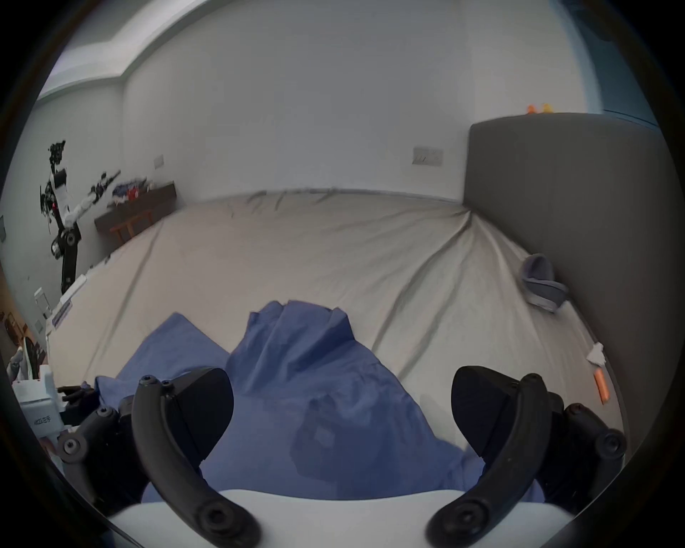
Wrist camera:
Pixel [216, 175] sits 1209 millimetres from the camera.
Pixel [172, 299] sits 361 millimetres from the camera.
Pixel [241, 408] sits 191 millimetres from the camera.
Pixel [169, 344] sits 258 millimetres from the camera.
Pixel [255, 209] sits 900 millimetres from the camera.
